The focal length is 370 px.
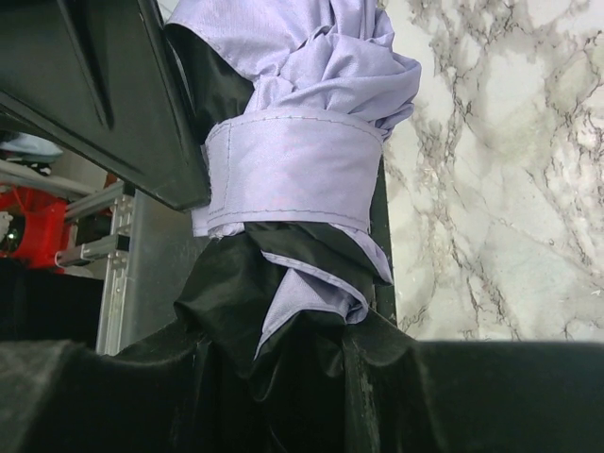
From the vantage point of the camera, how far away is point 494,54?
392mm

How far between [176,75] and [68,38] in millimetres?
33

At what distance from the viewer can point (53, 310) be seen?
852mm

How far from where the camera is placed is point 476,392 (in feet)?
0.100

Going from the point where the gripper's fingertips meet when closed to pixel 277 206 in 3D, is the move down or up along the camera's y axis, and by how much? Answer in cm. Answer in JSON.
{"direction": "up", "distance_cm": 2.5}

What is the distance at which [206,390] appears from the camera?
68 mm

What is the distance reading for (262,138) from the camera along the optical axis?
0.293 feet

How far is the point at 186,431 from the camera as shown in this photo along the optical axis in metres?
0.062

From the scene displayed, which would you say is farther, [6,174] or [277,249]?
[6,174]

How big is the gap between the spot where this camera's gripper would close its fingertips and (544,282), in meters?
0.278

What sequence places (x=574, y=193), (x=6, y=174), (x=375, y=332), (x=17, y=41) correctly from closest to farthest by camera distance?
1. (x=375, y=332)
2. (x=17, y=41)
3. (x=574, y=193)
4. (x=6, y=174)

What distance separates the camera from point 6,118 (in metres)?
0.124

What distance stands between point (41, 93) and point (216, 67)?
0.180 ft

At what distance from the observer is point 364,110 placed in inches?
3.74

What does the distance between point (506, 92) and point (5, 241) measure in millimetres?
1002

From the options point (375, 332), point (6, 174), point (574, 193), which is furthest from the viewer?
point (6, 174)

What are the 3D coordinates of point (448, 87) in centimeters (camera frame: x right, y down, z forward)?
(16.2, -15.9, 41.4)

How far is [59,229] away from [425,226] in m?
0.863

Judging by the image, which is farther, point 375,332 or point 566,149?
point 566,149

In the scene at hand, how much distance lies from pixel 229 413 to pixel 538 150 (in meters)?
0.373

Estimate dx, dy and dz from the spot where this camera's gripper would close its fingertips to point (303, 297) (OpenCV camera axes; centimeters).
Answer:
(0.6, -0.5, -6.9)

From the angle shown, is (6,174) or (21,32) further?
(6,174)

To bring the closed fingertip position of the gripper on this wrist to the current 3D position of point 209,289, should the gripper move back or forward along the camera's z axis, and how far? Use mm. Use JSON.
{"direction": "back", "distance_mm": 64}

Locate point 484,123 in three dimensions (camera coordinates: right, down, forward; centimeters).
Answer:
(18.7, -10.9, 38.2)

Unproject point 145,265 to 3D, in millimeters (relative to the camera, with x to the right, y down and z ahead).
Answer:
(-295, 69, 685)

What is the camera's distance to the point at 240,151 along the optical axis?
0.091 metres

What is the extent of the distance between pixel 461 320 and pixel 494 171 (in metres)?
0.150
